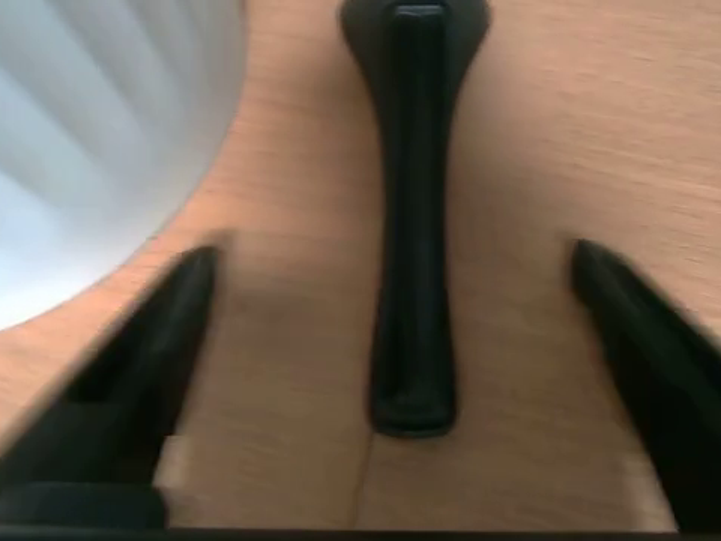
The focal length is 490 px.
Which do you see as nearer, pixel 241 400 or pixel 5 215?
pixel 5 215

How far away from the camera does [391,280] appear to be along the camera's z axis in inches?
5.46

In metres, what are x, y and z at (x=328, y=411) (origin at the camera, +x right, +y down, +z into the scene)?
(-0.009, 0.040, 0.138)

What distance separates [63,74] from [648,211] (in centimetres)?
16.6

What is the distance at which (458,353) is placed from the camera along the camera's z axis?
14.4 centimetres

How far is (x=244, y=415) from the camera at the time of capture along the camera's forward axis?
13.8cm

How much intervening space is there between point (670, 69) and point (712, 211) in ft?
0.191

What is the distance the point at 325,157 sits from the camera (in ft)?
0.553

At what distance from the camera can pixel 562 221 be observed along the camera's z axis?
0.159 m

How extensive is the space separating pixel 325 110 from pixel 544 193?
8.1cm

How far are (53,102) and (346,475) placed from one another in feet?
0.366

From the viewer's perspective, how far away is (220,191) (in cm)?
16.2

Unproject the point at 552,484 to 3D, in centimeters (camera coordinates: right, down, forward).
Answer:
(5.1, 5.7, 13.0)

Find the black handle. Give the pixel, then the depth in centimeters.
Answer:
(416,211), 14.1 centimeters

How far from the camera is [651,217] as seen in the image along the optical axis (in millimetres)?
159

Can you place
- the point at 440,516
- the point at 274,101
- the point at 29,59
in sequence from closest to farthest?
the point at 29,59 < the point at 440,516 < the point at 274,101

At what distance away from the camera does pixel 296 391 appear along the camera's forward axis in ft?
0.461

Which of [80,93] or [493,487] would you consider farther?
[493,487]
